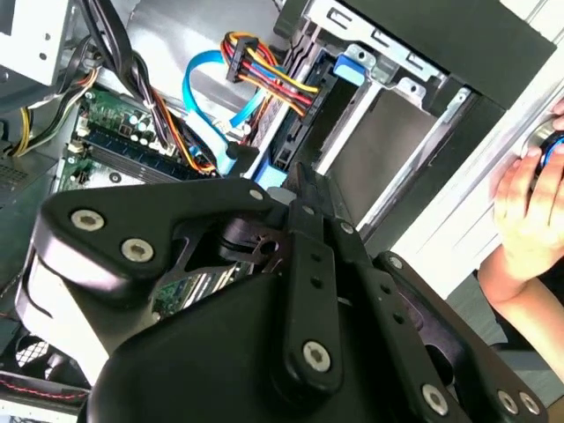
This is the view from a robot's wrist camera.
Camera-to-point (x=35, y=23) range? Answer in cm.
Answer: 16.2
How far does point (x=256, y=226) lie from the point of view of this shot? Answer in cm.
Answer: 10.8
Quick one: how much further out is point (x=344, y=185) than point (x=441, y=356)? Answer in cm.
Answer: 23.2
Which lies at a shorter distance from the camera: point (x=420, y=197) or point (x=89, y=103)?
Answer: point (x=420, y=197)
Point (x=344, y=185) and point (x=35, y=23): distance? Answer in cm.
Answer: 25.2
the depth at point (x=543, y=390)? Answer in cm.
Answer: 208.6
